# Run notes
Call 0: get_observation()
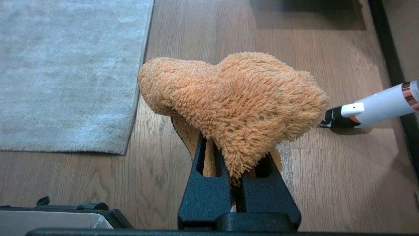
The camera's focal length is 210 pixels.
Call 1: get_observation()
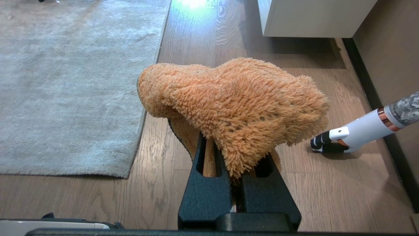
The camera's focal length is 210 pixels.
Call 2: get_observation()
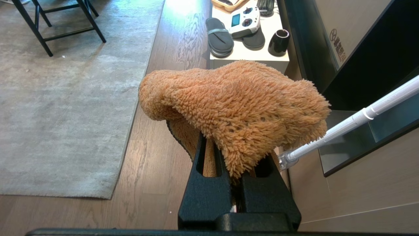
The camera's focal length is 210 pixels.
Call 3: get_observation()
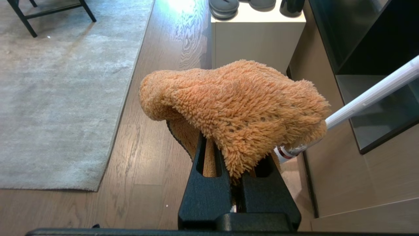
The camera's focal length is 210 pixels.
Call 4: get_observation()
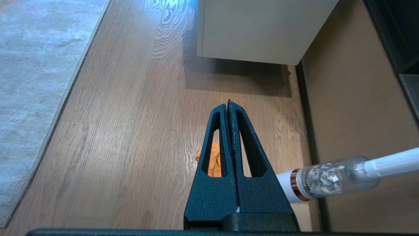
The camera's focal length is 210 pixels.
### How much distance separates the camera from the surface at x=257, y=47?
73.5 cm

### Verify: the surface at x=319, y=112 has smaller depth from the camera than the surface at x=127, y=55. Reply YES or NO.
YES

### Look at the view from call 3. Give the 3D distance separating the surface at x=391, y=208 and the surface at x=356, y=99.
26.5 cm

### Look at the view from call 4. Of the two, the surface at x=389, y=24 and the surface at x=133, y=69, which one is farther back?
the surface at x=133, y=69

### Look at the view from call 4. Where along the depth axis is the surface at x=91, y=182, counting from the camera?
66.2 cm

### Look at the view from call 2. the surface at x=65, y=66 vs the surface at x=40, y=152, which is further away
the surface at x=65, y=66

